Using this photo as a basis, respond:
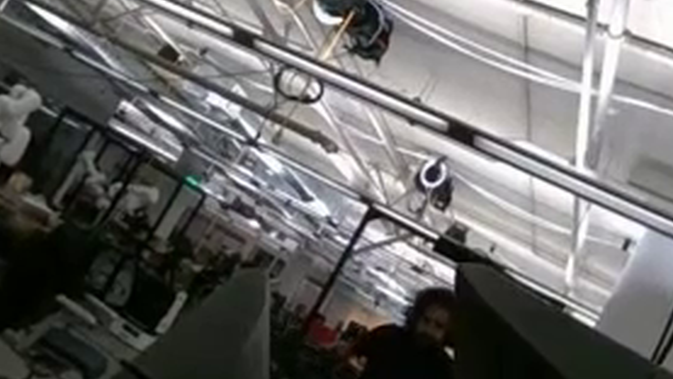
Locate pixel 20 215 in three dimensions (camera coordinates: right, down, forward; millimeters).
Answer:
(-1620, 130, 3943)

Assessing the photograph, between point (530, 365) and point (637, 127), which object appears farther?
point (637, 127)

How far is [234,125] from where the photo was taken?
5.459 m

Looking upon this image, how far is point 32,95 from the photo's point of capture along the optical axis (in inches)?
136.92

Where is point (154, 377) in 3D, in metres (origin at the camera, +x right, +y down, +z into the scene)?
(-0.017, 0.017, 0.071)

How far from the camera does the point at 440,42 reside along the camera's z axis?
14.598 ft

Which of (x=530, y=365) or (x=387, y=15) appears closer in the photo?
(x=530, y=365)

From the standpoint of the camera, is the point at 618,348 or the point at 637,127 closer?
the point at 618,348

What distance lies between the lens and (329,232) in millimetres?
5462

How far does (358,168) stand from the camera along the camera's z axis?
551.8cm

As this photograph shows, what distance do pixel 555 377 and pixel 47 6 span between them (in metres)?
5.784

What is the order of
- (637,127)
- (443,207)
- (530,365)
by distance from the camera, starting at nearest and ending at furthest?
(530,365) < (637,127) < (443,207)

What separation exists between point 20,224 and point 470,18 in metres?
2.540

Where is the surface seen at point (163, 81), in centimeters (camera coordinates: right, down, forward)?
(-122.0, -76.2, 547.5)

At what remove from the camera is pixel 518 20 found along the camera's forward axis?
3.920m

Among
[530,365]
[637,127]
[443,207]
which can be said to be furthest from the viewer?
[443,207]

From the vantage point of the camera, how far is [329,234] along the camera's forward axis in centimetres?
546.1

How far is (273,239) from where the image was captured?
5373 millimetres

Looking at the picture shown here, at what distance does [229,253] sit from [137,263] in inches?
23.98

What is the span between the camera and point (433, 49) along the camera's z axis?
4576 mm

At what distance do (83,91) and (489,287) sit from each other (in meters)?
5.620

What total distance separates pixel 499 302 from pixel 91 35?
5.710 metres

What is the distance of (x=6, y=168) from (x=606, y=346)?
3.827m
